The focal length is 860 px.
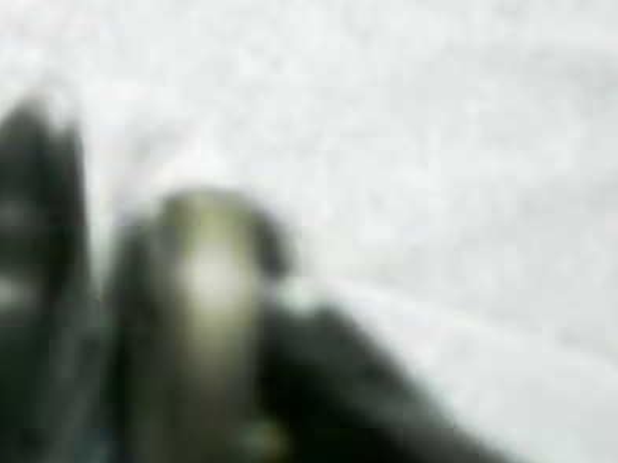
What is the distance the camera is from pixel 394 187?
228 millimetres

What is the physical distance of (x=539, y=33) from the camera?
10.48 inches

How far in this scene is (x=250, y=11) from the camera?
0.216 meters

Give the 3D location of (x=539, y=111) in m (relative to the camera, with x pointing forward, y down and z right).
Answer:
(0.261, -0.032, 0.061)

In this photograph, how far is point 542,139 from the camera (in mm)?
259

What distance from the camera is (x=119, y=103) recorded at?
19.2 centimetres

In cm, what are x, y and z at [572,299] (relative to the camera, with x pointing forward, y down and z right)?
(25.4, 1.9, 6.9)

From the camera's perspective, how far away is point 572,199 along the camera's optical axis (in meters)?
0.261

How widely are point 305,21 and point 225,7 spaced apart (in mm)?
22

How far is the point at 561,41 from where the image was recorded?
27.0 centimetres

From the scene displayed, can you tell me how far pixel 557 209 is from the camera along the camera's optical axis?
25.7cm

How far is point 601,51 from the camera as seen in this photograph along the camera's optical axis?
0.278 metres

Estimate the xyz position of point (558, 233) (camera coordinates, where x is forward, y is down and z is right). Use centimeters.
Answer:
(25.6, 0.1, 6.5)
